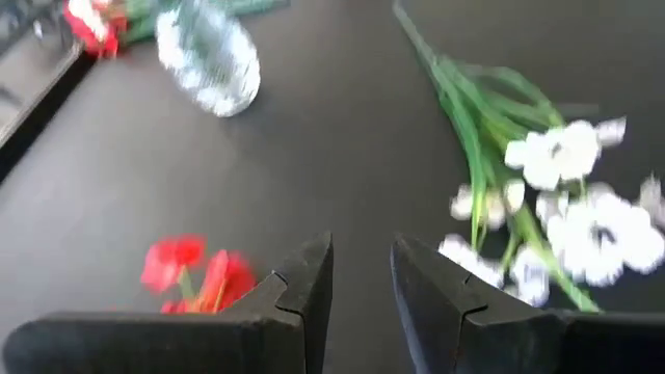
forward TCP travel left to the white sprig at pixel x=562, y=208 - 6.4 cm.
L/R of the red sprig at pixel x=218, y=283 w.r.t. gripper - Left.
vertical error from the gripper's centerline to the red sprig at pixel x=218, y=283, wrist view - 6.5 cm down.
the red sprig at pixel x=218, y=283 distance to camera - 20.0 cm.
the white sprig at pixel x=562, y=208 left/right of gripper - Right.
